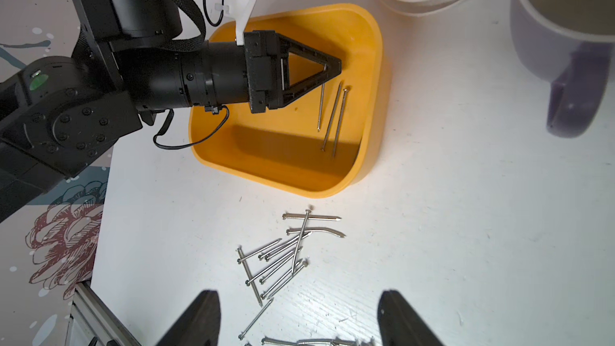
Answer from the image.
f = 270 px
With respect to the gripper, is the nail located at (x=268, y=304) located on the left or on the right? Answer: left
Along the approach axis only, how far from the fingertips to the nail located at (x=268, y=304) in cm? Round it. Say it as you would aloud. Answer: fifteen centimetres
